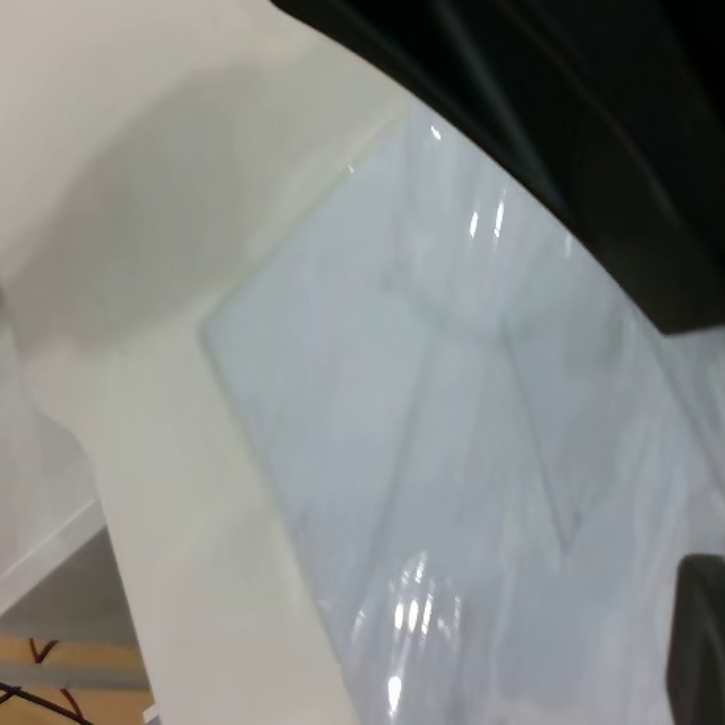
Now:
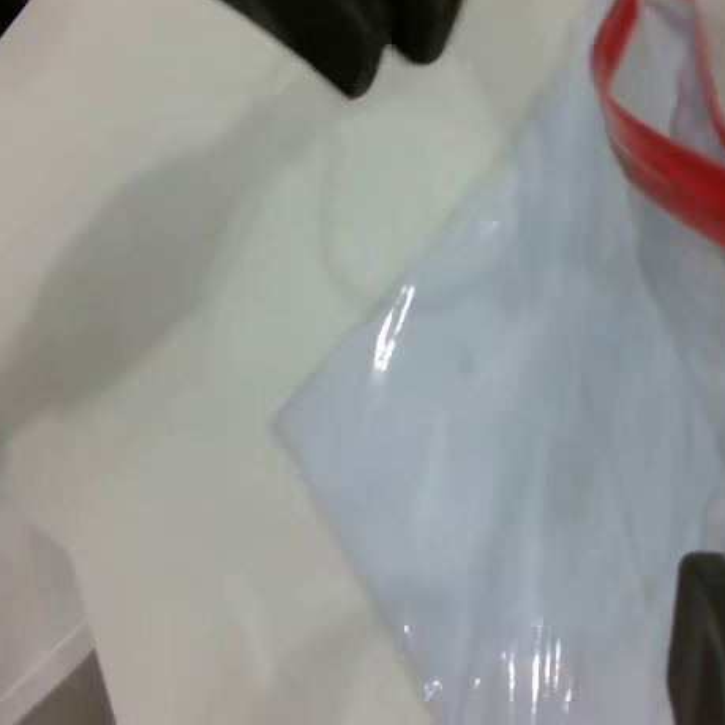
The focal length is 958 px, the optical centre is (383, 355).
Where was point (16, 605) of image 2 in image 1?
[17, 484]
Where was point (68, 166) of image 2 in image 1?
[86, 18]
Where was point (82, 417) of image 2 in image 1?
[102, 306]
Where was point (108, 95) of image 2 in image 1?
out of view
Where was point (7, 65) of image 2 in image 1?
out of view
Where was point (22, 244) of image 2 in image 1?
[33, 105]
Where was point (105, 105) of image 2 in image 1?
out of view
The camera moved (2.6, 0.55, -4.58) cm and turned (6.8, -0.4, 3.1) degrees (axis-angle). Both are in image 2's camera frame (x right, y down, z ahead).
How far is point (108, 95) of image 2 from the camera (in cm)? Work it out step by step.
Match in image 1: out of view, so can't triangulate
Depth by eye ≈ 57.4 cm
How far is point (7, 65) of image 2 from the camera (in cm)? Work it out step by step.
Match in image 1: out of view, so can't triangulate
Depth by eye ≈ 67.5 cm
